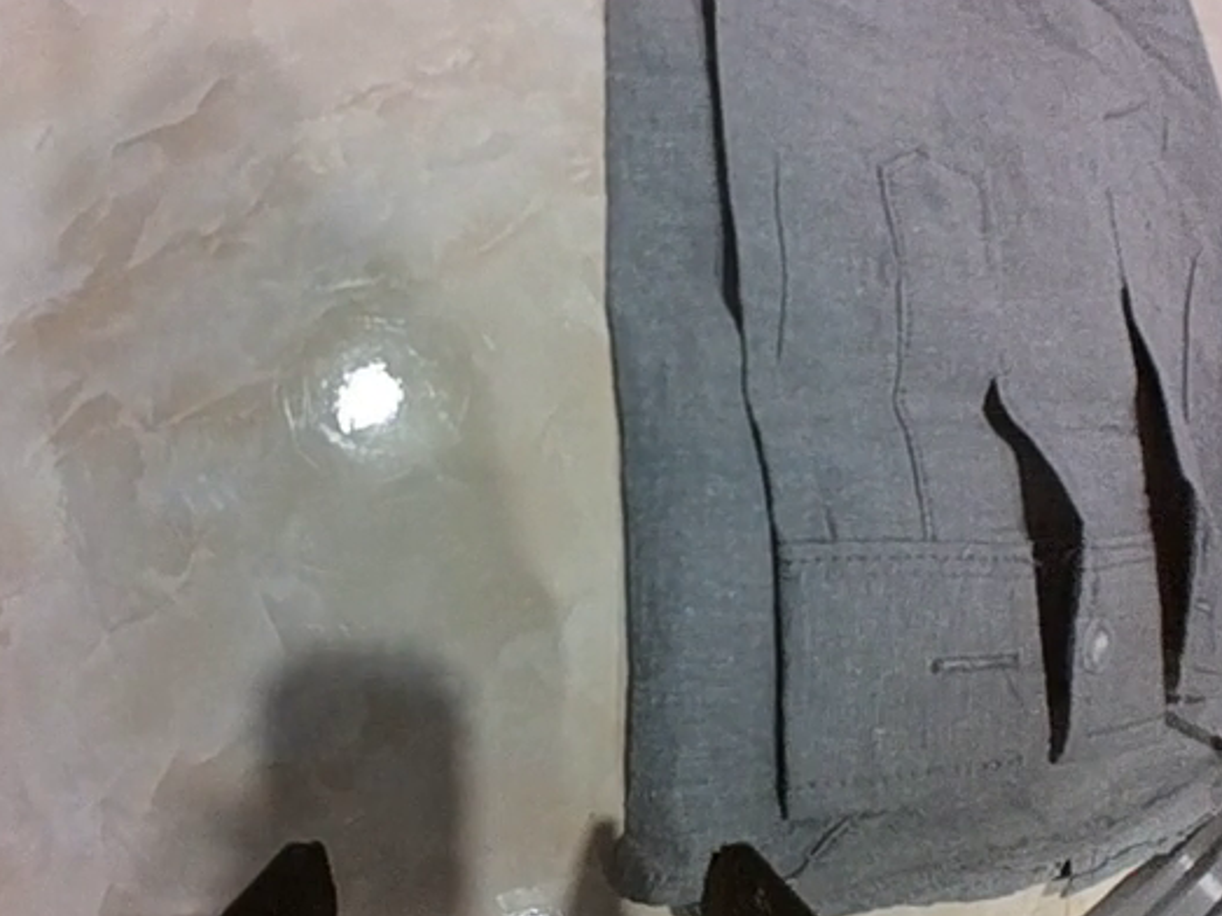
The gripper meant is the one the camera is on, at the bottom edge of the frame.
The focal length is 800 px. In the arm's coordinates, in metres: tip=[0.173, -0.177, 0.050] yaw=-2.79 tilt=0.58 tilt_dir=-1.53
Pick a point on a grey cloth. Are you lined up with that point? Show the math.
Grey cloth: at (933, 318)
Where the gripper would land: (466, 789)
Gap right in the image ≈ 0.102 m
Gap up in the image ≈ 0.096 m
Image right, in the arm's axes = (cos(yaw), sin(yaw)) = (cos(-2.79), sin(-2.79)) = (-0.939, -0.344)
Image up, in the arm's axes = (-sin(yaw), cos(yaw)) = (0.344, -0.939)
Move = gap right × image right + gap up × image up = 0.102 × (-0.939, -0.344) + 0.096 × (0.344, -0.939) = (-0.063, -0.125) m
New position = tip + move = (0.173, -0.177) + (-0.063, -0.125) = (0.110, -0.302) m
Length of the move = √((-0.063)² + (-0.125)²) = 0.140 m
Lined up (within 0.02 m)? 0.140 ≥ 0.02, so no
